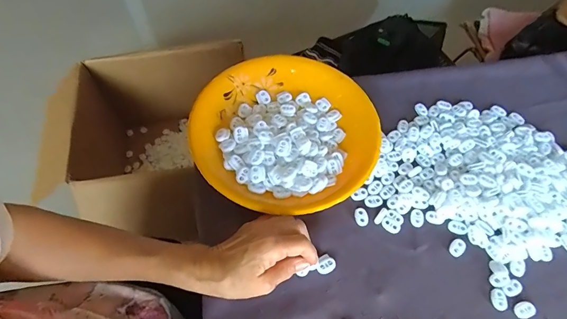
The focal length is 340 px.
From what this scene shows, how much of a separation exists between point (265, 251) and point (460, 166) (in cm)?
29.9

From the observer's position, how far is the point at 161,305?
1.276 feet

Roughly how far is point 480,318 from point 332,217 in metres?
0.193

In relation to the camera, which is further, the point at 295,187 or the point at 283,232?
the point at 295,187

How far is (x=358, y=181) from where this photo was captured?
0.410m

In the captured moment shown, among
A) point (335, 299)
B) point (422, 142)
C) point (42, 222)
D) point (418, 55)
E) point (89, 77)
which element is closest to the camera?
point (42, 222)

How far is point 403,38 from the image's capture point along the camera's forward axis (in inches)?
32.31

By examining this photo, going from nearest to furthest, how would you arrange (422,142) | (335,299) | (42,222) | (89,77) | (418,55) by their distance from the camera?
1. (42,222)
2. (335,299)
3. (422,142)
4. (418,55)
5. (89,77)

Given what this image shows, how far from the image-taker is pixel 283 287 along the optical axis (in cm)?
37.7

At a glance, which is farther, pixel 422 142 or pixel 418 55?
pixel 418 55

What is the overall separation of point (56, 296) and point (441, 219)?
0.435m

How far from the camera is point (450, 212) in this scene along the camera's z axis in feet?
1.390

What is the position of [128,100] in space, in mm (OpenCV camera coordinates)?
(-456, -175, 1003)

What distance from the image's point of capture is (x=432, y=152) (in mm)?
474

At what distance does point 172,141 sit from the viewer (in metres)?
1.073

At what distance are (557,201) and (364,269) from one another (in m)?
0.271

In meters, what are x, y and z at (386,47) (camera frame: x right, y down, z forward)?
(0.247, -0.270, 0.819)

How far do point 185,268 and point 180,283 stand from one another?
0.062 feet

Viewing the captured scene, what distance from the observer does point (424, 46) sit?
2.672ft

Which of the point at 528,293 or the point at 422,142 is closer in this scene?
the point at 528,293

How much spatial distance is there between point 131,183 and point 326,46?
533 millimetres

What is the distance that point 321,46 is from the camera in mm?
813

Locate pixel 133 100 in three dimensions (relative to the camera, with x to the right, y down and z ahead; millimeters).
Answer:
(-443, -176, 1006)
